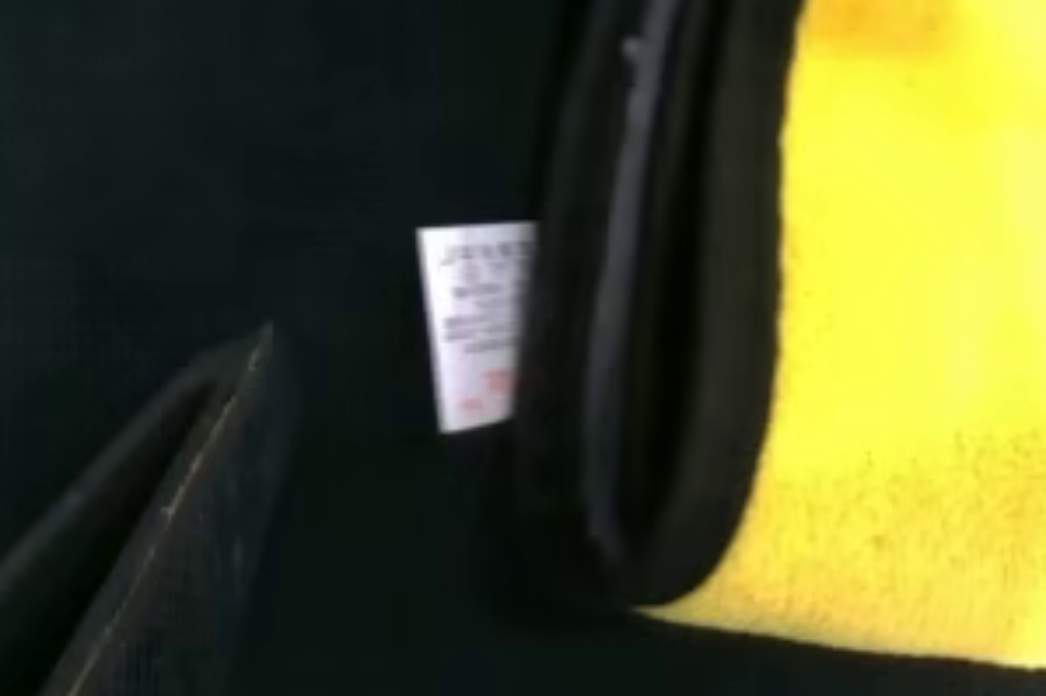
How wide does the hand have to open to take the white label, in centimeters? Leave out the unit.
1.1
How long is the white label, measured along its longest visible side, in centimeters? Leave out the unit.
2.5
